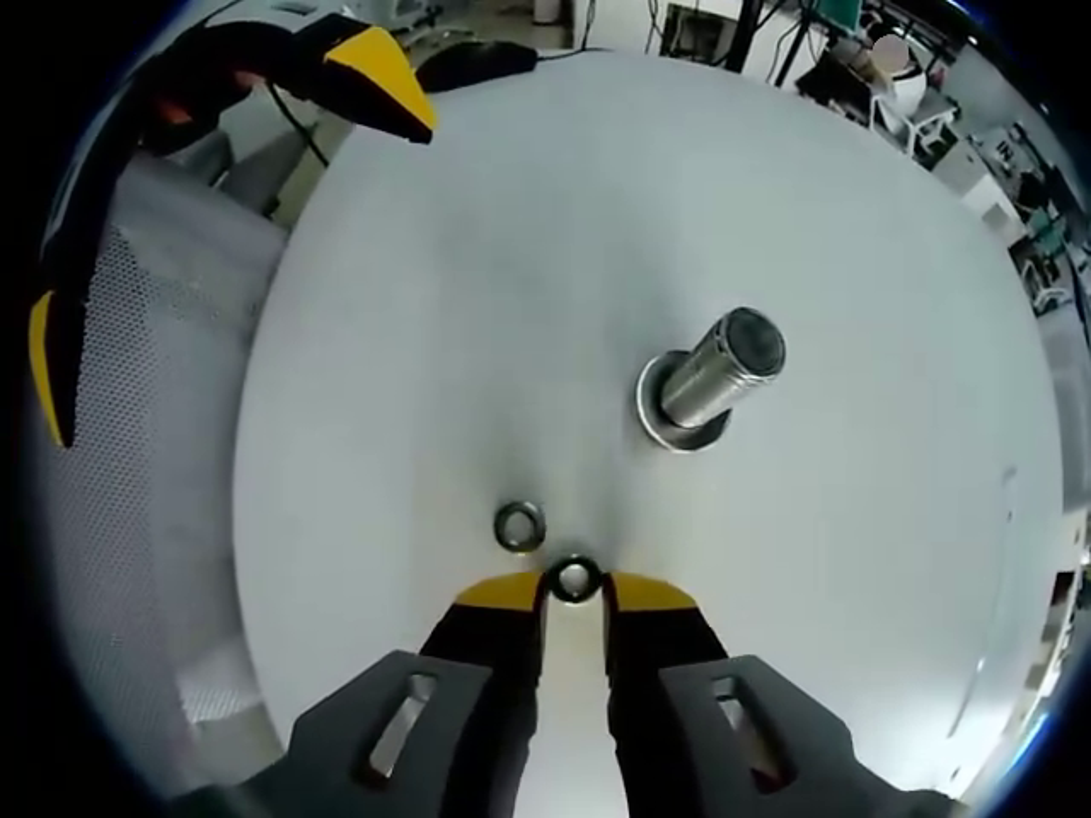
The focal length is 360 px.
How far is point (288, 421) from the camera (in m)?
0.137
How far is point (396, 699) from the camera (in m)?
0.049
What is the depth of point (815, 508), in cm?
12.6
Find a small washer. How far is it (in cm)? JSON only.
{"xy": [517, 512], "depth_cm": 12.7}
